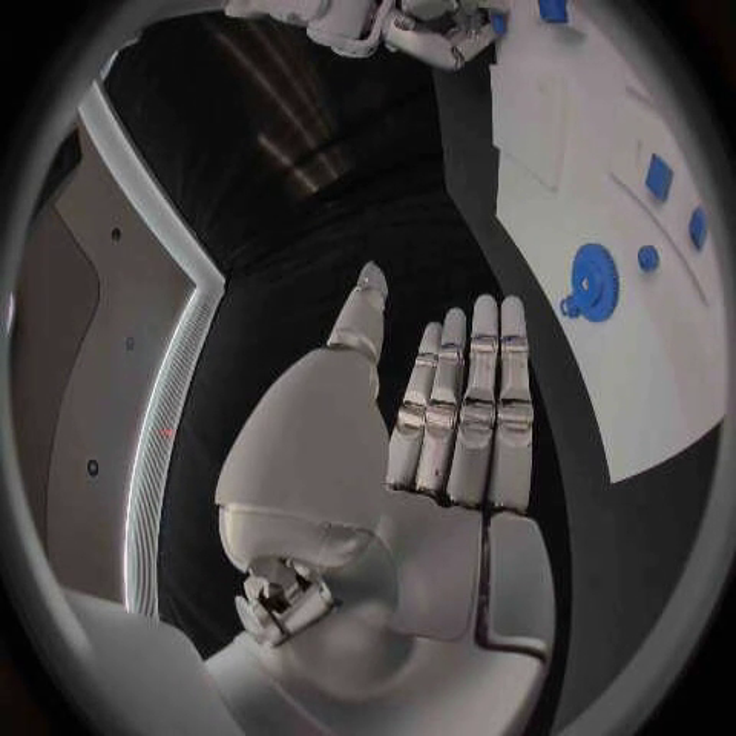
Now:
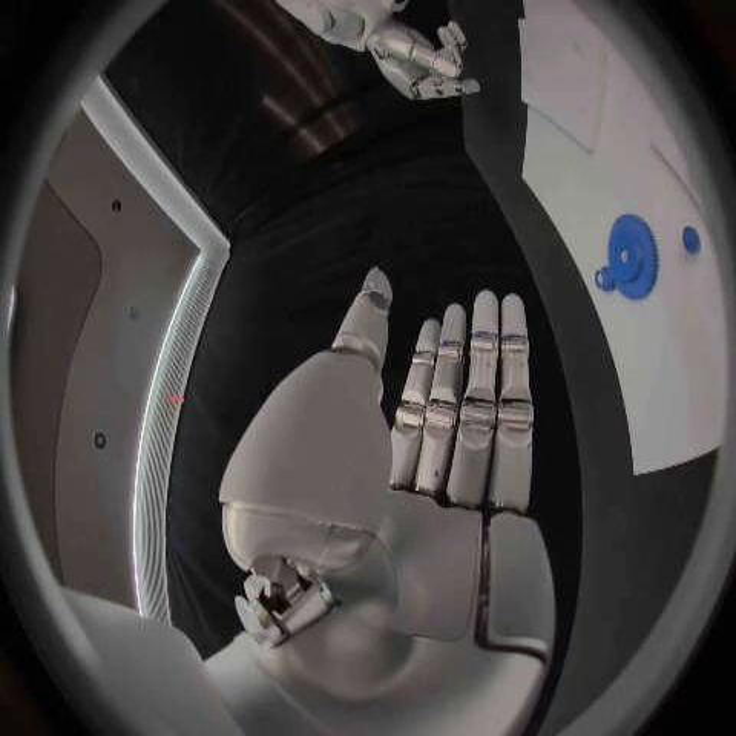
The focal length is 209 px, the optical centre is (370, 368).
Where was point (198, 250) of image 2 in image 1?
[194, 285]
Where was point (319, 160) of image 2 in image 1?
[312, 200]
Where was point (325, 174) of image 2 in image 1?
[317, 213]
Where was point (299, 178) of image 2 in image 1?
[293, 218]
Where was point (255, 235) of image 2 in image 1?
[250, 271]
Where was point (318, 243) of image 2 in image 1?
[310, 281]
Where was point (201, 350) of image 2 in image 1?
[196, 382]
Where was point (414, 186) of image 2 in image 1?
[401, 224]
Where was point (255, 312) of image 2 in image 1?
[249, 347]
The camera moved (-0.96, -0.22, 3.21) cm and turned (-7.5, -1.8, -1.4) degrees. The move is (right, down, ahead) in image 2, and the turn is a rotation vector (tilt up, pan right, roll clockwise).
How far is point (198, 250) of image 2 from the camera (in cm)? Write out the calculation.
Match in image 1: (194, 285)
Lens distortion: too large to triangulate
Depth by eye ≈ 130.7 cm
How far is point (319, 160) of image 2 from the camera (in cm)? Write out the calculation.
Match in image 1: (312, 200)
Lens distortion: too large to triangulate
Depth by eye ≈ 113.2 cm
